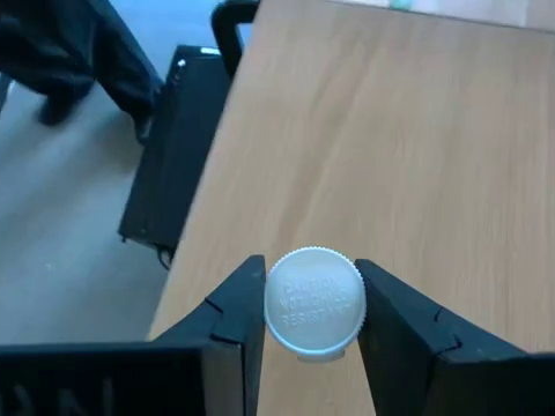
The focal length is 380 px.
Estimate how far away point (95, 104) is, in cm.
131.8
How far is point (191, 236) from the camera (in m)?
0.200
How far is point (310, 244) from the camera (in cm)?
19.4
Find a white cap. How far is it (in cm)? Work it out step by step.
Pixel: (316, 296)
Opposite edges: (315, 247), (315, 361)
Size in the image = 361 - 247 = 114 px
Actual size: about 2.8 cm
Distance from the camera = focal length * actual size / size in the image = 380 * 2.8 / 114 = 9.3 cm
